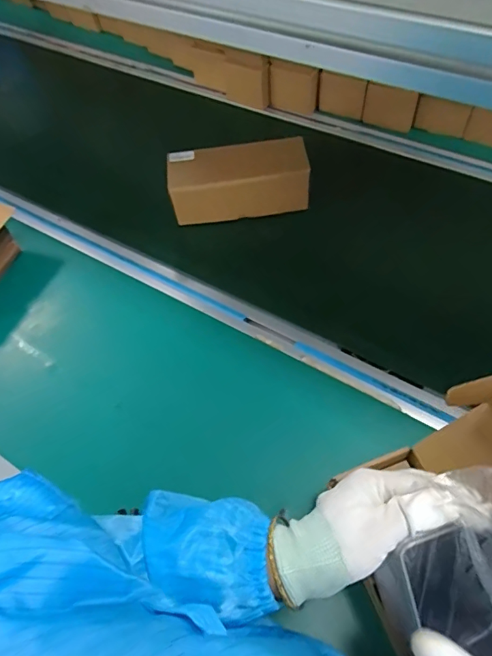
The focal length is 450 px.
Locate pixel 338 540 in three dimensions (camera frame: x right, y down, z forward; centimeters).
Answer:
(6.0, 13.7, 28.7)

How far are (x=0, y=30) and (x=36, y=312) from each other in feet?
2.92

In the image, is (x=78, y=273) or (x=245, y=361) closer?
(x=245, y=361)

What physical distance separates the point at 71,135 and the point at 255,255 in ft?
2.91

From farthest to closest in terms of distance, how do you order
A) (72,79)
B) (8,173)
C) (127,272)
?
(8,173), (72,79), (127,272)

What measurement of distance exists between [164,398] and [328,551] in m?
0.36

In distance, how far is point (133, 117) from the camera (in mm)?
1221

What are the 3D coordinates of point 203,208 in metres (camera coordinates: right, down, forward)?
(-0.069, -0.194, 0.729)

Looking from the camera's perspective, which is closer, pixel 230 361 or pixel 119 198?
pixel 230 361

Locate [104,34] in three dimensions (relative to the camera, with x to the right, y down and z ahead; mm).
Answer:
(-363, -754, 1152)

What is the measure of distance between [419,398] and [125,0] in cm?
51.6

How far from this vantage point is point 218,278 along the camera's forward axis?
2.416 ft

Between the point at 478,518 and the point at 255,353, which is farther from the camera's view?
the point at 255,353

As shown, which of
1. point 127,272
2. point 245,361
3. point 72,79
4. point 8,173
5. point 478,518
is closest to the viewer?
point 478,518

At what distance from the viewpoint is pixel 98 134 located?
4.251 feet

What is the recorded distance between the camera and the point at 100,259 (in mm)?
713

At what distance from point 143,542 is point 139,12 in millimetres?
413

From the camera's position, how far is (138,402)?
60.4cm

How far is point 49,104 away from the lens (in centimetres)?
121.2

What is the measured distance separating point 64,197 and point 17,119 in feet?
0.91

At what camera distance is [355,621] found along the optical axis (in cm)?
47.9

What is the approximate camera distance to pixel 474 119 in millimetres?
780

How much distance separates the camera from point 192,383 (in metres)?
0.61
